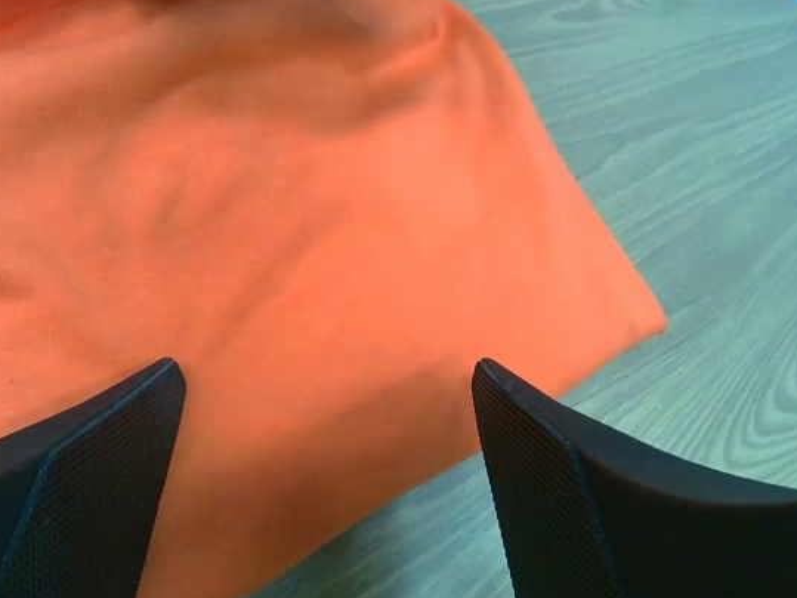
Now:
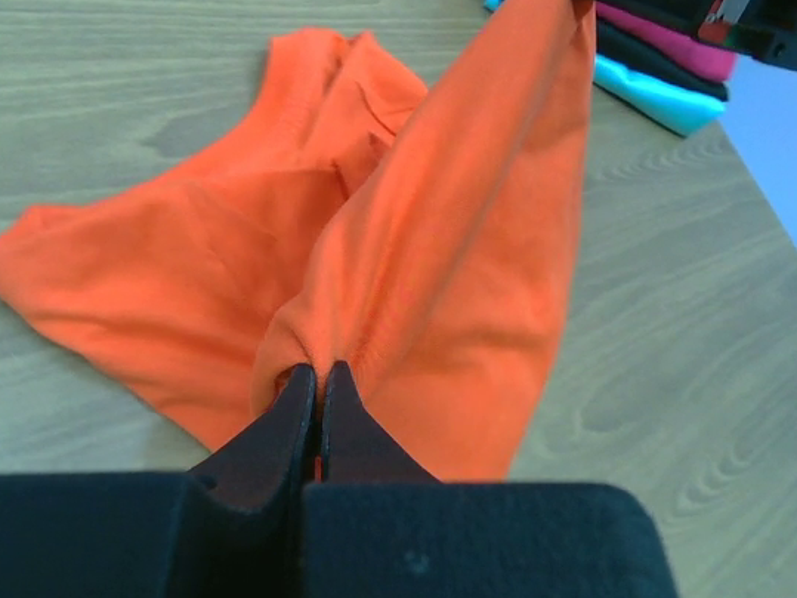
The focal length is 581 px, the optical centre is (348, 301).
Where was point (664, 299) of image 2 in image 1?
[712, 153]
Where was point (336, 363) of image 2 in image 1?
moved
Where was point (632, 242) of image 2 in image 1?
[660, 83]
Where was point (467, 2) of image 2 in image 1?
out of view
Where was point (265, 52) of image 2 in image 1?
out of view
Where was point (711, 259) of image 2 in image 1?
[770, 106]
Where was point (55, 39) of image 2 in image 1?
out of view
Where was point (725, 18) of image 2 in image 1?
out of view
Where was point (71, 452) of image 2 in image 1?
out of view
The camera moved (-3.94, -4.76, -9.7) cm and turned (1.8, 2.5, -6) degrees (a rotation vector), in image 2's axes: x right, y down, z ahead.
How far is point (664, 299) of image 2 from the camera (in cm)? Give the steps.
Same point in image 1: (712, 153)
Lens distortion: small
Corrected for the turn = (712, 153) rotated by (-1.8, -2.5, 6) degrees = (687, 212)
Shift in y = 212 - 299 = -87 px
Pixels from centre = 212 - 301 = -89 px
Depth = (focal length * move down - pixels from centre * move ahead) / shift = (581 * (-4.76) - (-89) * (-9.7)) / (-87) = (-2765.56 - 863.3) / (-87) = -3628.86 / (-87) = 41.7 cm
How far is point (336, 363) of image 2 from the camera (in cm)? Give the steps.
Same point in image 1: it moved, so can't triangulate
Depth ~ 14.3 cm
